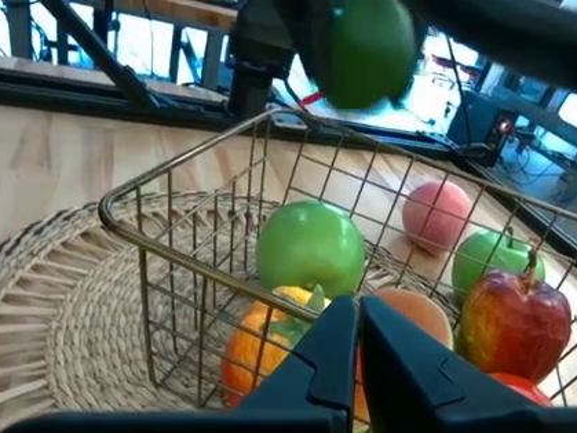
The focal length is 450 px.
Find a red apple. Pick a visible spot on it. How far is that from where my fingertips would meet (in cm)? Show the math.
Where the fingertips would meet: at (368, 323), depth ≈ 10.9 cm
Red apple: at (514, 335), depth ≈ 27.6 cm
Ahead = object depth - fingertip depth = 27.6 - 10.9 = 16.7 cm
Right of the fingertips ≈ 10.6 cm
Down from the fingertips ≈ 3.6 cm
Distance = sqrt(ahead^2 + right^2 + down^2) = sqrt(16.7^2 + 10.6^2 + 3.6^2) = 20.1 cm
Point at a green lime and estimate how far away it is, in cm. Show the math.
Position in the image: (373, 59)
Opposite edges: (332, 48), (416, 61)
Size in pixels = sqrt((416 - 332)^2 + (61 - 48)^2) = 85 px
Physical size ≈ 3.7 cm
Distance from the camera = focal length * physical size / size in pixels = 450 * 3.7 / 85 = 19.6 cm
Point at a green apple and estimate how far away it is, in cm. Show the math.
Position in the image: (471, 258)
Opposite edges: (452, 275), (521, 241)
Size in pixels = sqrt((521 - 452)^2 + (275 - 241)^2) = 77 px
Physical size ≈ 6.8 cm
Distance from the camera = focal length * physical size / size in pixels = 450 * 6.8 / 77 = 39.7 cm
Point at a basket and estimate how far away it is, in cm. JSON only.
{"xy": [316, 171], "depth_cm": 61.1}
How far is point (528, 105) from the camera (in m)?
3.626
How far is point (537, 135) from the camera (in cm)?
373.9
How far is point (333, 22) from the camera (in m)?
0.183
